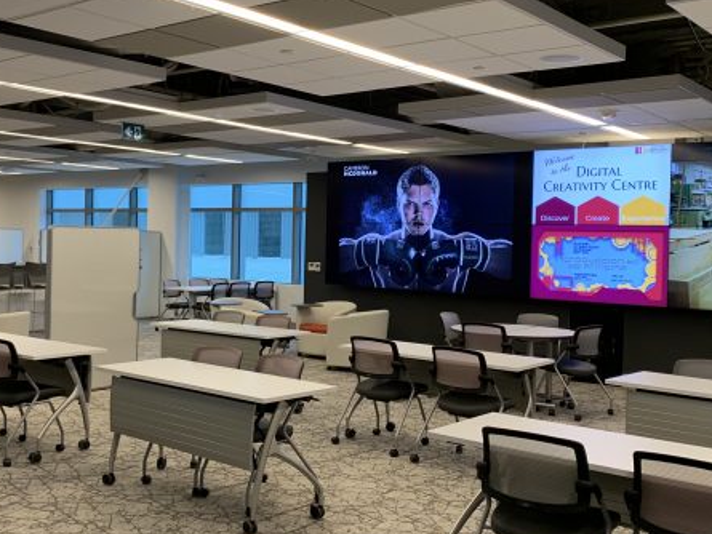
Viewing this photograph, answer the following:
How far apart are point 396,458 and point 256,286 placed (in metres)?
8.99

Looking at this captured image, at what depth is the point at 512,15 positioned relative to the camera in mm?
5361

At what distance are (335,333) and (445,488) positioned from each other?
17.9 feet

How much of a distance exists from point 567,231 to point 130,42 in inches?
259

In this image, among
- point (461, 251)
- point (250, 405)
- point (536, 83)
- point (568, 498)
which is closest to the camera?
point (568, 498)

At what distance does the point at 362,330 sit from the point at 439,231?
184cm

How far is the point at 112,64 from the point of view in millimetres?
7050

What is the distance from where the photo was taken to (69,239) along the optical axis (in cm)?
906

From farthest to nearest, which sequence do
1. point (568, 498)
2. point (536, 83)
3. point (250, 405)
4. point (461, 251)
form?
point (461, 251) → point (536, 83) → point (250, 405) → point (568, 498)

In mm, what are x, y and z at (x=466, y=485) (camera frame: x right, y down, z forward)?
(792, 1575, 6029)

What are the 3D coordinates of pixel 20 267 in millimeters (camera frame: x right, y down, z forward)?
(-5942, 16, 14273)

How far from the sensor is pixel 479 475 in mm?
3828

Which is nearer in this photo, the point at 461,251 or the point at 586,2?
the point at 586,2

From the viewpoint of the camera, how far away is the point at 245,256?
1750 cm

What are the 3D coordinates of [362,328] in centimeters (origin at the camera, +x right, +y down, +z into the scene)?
(8, 85, 1143)

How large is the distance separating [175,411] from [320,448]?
1.94 meters

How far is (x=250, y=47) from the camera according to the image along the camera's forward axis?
6266mm

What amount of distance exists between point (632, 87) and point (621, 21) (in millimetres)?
849

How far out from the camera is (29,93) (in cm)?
836

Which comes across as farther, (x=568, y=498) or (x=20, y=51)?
(x=20, y=51)

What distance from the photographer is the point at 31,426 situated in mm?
7213

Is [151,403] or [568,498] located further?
[151,403]

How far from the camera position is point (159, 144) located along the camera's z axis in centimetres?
1352
